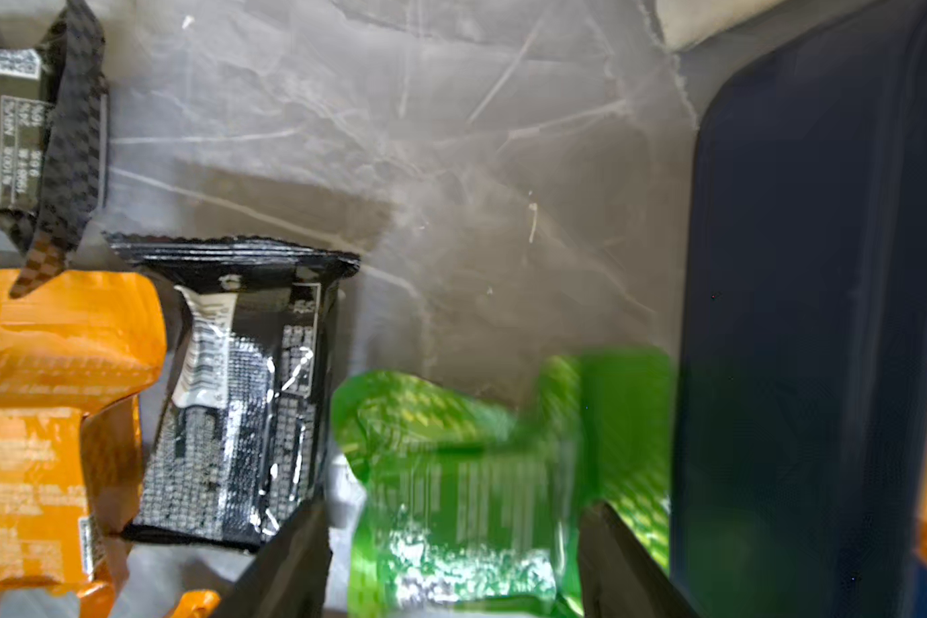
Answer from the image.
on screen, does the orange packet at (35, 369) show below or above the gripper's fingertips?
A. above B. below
A. above

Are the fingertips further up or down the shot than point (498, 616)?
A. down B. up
B. up

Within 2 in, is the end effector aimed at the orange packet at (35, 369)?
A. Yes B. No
B. No

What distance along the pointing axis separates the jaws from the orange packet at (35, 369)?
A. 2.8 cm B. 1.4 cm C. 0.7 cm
A. 2.8 cm

